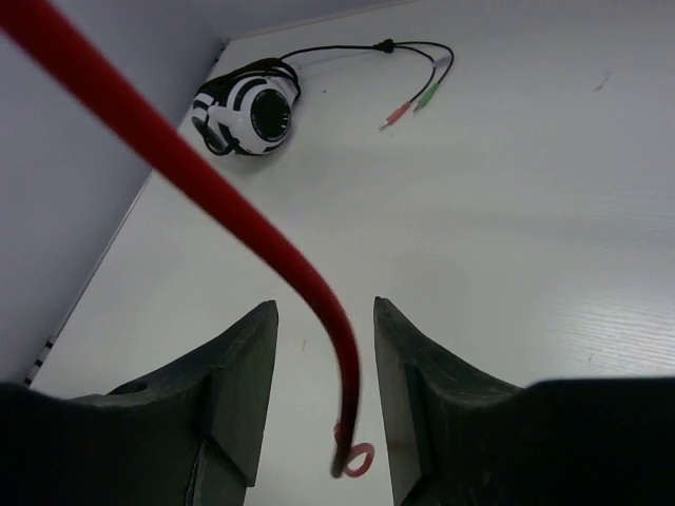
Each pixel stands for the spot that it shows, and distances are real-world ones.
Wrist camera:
Operator: The spot at pixel (647, 151) and the spot at pixel (593, 227): distance?
Robot: 8.2 centimeters
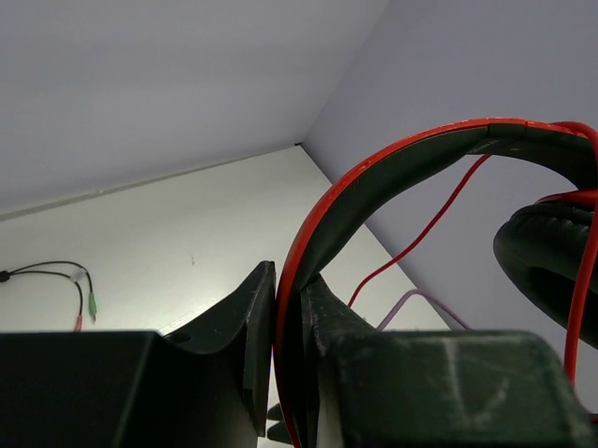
Operator: The spot at pixel (433, 16) and the spot at pixel (251, 19): distance?
Robot: 36.4 centimeters
